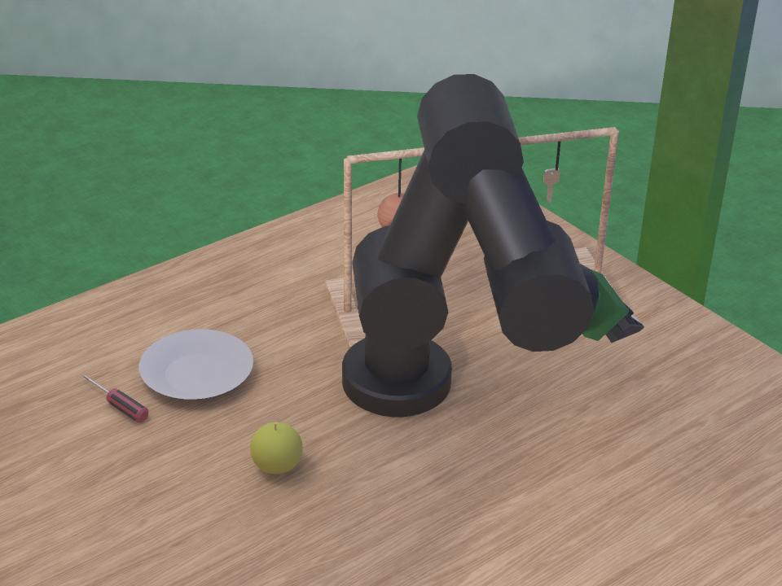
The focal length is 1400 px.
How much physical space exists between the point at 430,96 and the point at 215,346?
0.474 metres

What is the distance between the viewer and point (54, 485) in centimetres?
167.2

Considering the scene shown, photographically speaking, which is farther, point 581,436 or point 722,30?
point 722,30

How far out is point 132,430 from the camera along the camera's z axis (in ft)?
5.758

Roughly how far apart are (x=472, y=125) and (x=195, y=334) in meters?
0.541

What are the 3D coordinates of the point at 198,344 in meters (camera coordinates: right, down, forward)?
(-0.259, 0.069, 1.885)

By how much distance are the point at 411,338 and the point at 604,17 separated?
2735 mm

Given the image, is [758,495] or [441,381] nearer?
[758,495]

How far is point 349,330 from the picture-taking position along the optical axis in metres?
1.914

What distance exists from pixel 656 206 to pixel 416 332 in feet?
4.865

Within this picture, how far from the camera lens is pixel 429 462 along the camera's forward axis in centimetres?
171.7

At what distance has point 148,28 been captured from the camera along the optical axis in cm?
434.7

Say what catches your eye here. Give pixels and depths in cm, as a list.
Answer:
- screwdriver (125, 403): 176.7 cm

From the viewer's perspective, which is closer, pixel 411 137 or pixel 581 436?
pixel 581 436

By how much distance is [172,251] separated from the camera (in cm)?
365.9

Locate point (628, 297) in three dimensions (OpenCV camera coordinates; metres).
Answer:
(0.340, 0.006, 2.012)

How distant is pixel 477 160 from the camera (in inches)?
62.55

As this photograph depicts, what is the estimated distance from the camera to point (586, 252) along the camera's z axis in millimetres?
2083
